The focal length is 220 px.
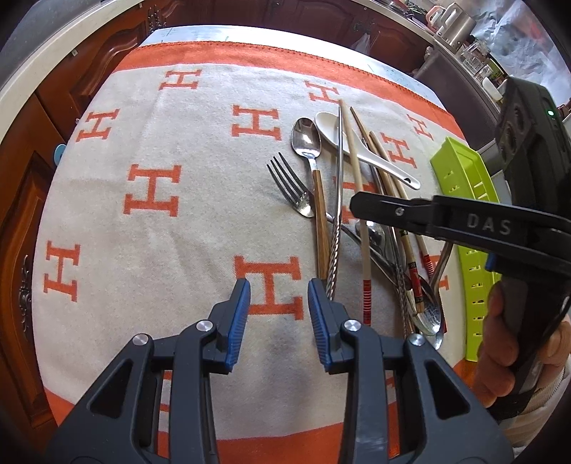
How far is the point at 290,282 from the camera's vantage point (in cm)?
15.0

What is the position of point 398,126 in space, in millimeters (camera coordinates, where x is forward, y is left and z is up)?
(253, -165, 137)

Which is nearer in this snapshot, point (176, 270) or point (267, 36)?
point (176, 270)

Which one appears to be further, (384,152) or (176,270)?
(384,152)

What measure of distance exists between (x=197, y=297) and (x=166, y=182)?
3.49 inches

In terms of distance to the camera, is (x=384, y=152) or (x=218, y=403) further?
(x=384, y=152)

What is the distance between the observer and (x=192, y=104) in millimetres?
183

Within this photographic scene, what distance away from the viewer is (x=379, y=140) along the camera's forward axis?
0.228m

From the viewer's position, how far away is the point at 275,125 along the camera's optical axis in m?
0.195

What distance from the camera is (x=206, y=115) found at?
0.181m

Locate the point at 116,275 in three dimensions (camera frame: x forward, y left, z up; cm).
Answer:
(12.1, 11.5, -3.6)

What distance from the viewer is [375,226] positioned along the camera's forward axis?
181mm

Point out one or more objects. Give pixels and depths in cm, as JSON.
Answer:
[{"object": "orange-lettered cloth", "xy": [150, 228], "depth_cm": 13.8}]

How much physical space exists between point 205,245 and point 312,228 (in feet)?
0.262

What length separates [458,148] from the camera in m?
0.226

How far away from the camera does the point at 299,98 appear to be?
8.61 inches

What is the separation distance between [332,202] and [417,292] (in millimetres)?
108

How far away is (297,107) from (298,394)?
26.1cm
